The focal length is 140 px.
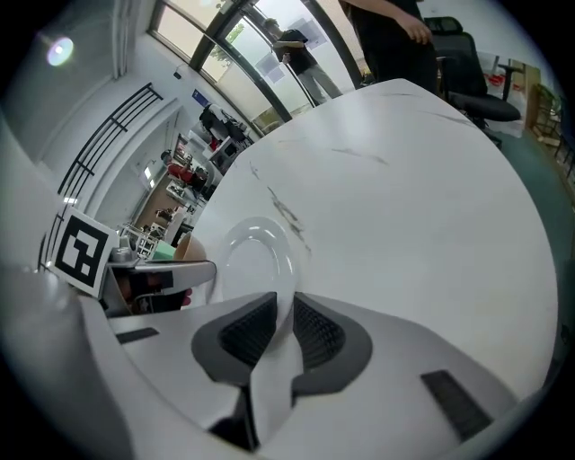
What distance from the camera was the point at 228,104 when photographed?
2388 mm

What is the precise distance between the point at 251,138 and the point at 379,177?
3613 millimetres

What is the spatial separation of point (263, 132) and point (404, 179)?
3.870 metres

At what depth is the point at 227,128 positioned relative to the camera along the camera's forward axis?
2.477m

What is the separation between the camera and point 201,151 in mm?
3370

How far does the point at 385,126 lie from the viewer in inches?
5.58

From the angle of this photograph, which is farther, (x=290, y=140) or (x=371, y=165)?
(x=290, y=140)

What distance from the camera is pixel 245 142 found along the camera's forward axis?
285.9 cm

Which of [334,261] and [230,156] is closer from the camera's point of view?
[334,261]

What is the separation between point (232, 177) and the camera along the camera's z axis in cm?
44.4

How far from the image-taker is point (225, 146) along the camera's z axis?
7.301 feet

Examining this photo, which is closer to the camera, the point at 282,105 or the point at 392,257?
the point at 392,257

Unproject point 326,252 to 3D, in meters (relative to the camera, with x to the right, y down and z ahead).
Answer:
(0.037, 0.023, 0.118)

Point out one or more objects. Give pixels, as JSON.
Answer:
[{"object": "plate", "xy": [255, 261]}]

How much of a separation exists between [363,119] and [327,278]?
0.257 meters

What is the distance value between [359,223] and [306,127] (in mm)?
303

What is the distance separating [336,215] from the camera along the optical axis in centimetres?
13.0

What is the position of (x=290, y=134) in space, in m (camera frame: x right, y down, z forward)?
(0.014, -0.250, 0.328)
